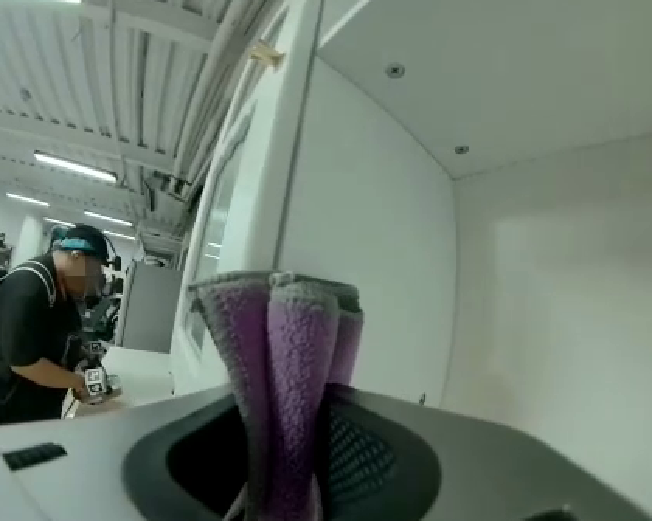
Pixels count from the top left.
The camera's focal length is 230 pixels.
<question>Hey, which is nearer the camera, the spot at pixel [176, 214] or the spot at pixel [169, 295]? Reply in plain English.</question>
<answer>The spot at pixel [169, 295] is closest.</answer>
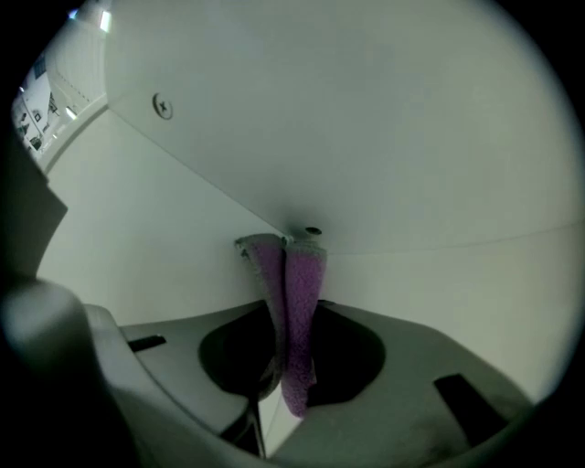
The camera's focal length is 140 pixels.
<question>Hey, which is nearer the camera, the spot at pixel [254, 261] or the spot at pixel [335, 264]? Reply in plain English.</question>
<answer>The spot at pixel [254, 261] is closest.</answer>
